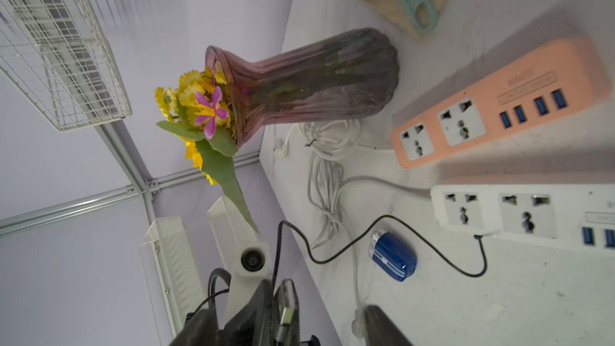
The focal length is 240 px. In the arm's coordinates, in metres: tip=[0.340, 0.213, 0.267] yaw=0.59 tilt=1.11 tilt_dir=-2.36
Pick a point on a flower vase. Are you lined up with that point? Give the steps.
Flower vase: at (311, 81)
Going straight down, the gripper lands at: (578, 161)
Gap right in the picture ≈ -0.196 m
Gap up in the picture ≈ 0.024 m
Picture right, in the arm's axes = (cos(yaw), sin(yaw)) = (cos(0.59), sin(0.59)) = (0.831, 0.556)
Picture up, in the arm's axes = (-sin(yaw), cos(yaw)) = (-0.556, 0.831)
Move = gap right × picture right + gap up × picture up = -0.196 × (0.831, 0.556) + 0.024 × (-0.556, 0.831) = (-0.176, -0.089) m
New position = tip + move = (0.340, 0.213) + (-0.176, -0.089) = (0.164, 0.124) m
Distance to move = √((-0.176)² + (-0.089)²) = 0.197 m
Lined up (within 0.02 m)? 0.197 ≥ 0.02, so no
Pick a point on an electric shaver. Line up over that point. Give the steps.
Electric shaver: at (392, 256)
Going straight down, the gripper lands at: (578, 161)
Gap right in the picture ≈ -0.094 m
Gap up in the picture ≈ -0.198 m
Picture right, in the arm's axes = (cos(yaw), sin(yaw)) = (cos(0.59), sin(0.59)) = (0.831, 0.556)
Picture up, in the arm's axes = (-sin(yaw), cos(yaw)) = (-0.556, 0.831)
Move = gap right × picture right + gap up × picture up = -0.094 × (0.831, 0.556) + (-0.198) × (-0.556, 0.831) = (0.032, -0.217) m
New position = tip + move = (0.340, 0.213) + (0.032, -0.217) = (0.372, -0.004) m
Distance to move = √(0.032² + (-0.217)²) = 0.219 m
Already lined up (within 0.02 m)? 0.219 ≥ 0.02, so no
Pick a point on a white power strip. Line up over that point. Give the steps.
White power strip: at (526, 215)
Going straight down, the gripper lands at: (578, 161)
Gap right in the picture ≈ 0.000 m
Gap up in the picture ≈ -0.043 m
Picture right, in the arm's axes = (cos(yaw), sin(yaw)) = (cos(0.59), sin(0.59)) = (0.831, 0.556)
Picture up, in the arm's axes = (-sin(yaw), cos(yaw)) = (-0.556, 0.831)
Move = gap right × picture right + gap up × picture up = 0.000 × (0.831, 0.556) + (-0.043) × (-0.556, 0.831) = (0.024, -0.036) m
New position = tip + move = (0.340, 0.213) + (0.024, -0.036) = (0.364, 0.177) m
Distance to move = √(0.024² + (-0.036)²) = 0.043 m
Already lined up (within 0.02 m)? 0.043 ≥ 0.02, so no
